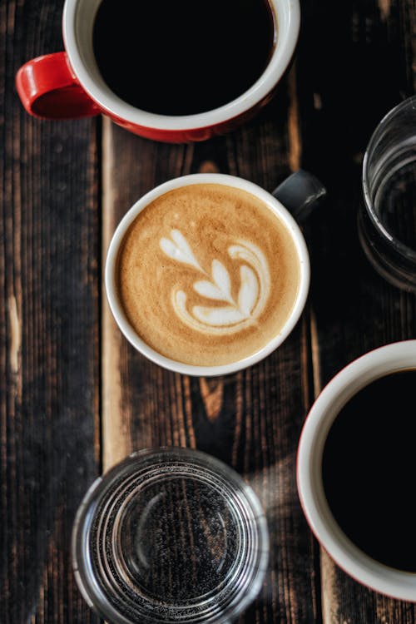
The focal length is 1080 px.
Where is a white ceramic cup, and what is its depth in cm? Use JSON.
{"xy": [273, 207], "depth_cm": 48.8}
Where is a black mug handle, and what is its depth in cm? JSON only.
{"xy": [300, 194], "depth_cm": 48.5}
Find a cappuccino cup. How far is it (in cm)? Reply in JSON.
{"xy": [211, 271], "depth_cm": 49.3}
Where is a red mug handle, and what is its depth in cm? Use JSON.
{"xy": [53, 89], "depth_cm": 47.4}
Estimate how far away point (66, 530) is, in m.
0.52
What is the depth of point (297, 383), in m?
0.51
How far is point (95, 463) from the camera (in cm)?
51.9
